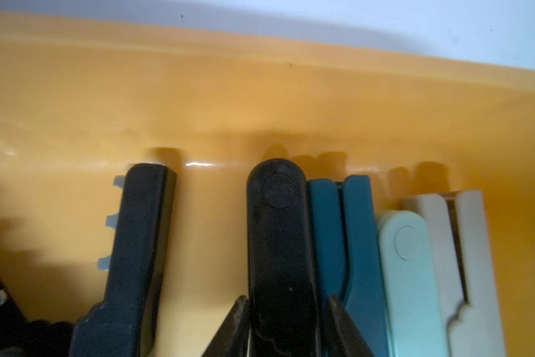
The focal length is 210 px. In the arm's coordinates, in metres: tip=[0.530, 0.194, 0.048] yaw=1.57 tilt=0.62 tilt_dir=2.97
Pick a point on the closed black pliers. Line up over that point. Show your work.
Closed black pliers: pixel (279, 244)
Spot straight below the gripper: (290, 305)
Error right in the image ~ -0.005 m
Error up in the image ~ 0.026 m
Image right, in the arm's axes = (cos(yaw), sin(yaw)) = (cos(1.57), sin(1.57)) = (0.001, 1.000)
Image up, in the arm's axes = (-sin(yaw), cos(yaw)) = (-1.000, 0.001)
Move = error right * image right + error up * image up = -0.005 * (0.001, 1.000) + 0.026 * (-1.000, 0.001) = (-0.026, -0.005) m
Target = tip + move = (0.530, 0.194) + (-0.026, -0.005) = (0.504, 0.189) m
Distance to move = sqrt((-0.026)**2 + (-0.005)**2) = 0.026 m
Lined up already (within 0.02 m)? 0.026 >= 0.02, so no
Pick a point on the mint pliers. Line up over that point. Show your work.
Mint pliers: pixel (409, 276)
Spot straight below the gripper: (290, 305)
Error right in the image ~ 0.063 m
Error up in the image ~ 0.010 m
Image right, in the arm's axes = (cos(yaw), sin(yaw)) = (cos(1.57), sin(1.57)) = (0.001, 1.000)
Image up, in the arm's axes = (-sin(yaw), cos(yaw)) = (-1.000, 0.001)
Move = error right * image right + error up * image up = 0.063 * (0.001, 1.000) + 0.010 * (-1.000, 0.001) = (-0.010, 0.063) m
Target = tip + move = (0.530, 0.194) + (-0.010, 0.063) = (0.520, 0.257) m
Distance to move = sqrt((-0.010)**2 + 0.063**2) = 0.064 m
Lined up already (within 0.02 m)? 0.064 >= 0.02, so no
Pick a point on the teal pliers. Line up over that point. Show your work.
Teal pliers: pixel (344, 234)
Spot straight below the gripper: (290, 305)
Error right in the image ~ 0.028 m
Error up in the image ~ 0.029 m
Image right, in the arm's axes = (cos(yaw), sin(yaw)) = (cos(1.57), sin(1.57)) = (0.001, 1.000)
Image up, in the arm's axes = (-sin(yaw), cos(yaw)) = (-1.000, 0.001)
Move = error right * image right + error up * image up = 0.028 * (0.001, 1.000) + 0.029 * (-1.000, 0.001) = (-0.029, 0.028) m
Target = tip + move = (0.530, 0.194) + (-0.029, 0.028) = (0.501, 0.222) m
Distance to move = sqrt((-0.029)**2 + 0.028**2) = 0.040 m
Lined up already (within 0.02 m)? 0.040 >= 0.02, so no
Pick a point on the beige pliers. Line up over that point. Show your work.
Beige pliers: pixel (467, 246)
Spot straight below the gripper: (290, 305)
Error right in the image ~ 0.099 m
Error up in the image ~ 0.023 m
Image right, in the arm's axes = (cos(yaw), sin(yaw)) = (cos(1.57), sin(1.57)) = (0.001, 1.000)
Image up, in the arm's axes = (-sin(yaw), cos(yaw)) = (-1.000, 0.001)
Move = error right * image right + error up * image up = 0.099 * (0.001, 1.000) + 0.023 * (-1.000, 0.001) = (-0.023, 0.099) m
Target = tip + move = (0.530, 0.194) + (-0.023, 0.099) = (0.507, 0.293) m
Distance to move = sqrt((-0.023)**2 + 0.099**2) = 0.102 m
Lined up already (within 0.02 m)? 0.102 >= 0.02, so no
